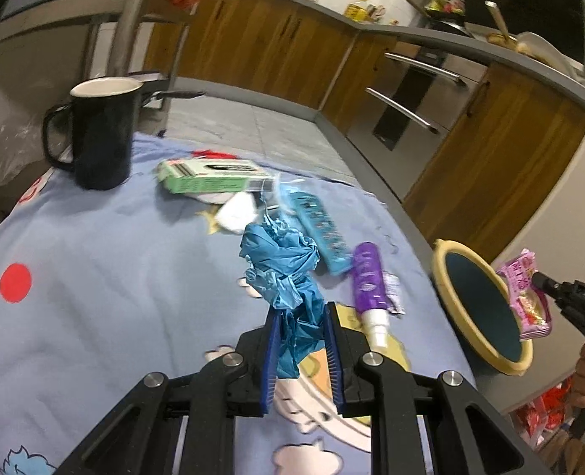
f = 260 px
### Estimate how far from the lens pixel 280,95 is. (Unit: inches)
59.1

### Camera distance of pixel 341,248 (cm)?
27.5

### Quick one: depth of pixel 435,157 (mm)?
731

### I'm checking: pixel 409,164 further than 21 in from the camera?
Yes.

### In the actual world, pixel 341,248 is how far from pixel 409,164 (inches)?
29.0

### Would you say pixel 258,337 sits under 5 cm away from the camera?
No.

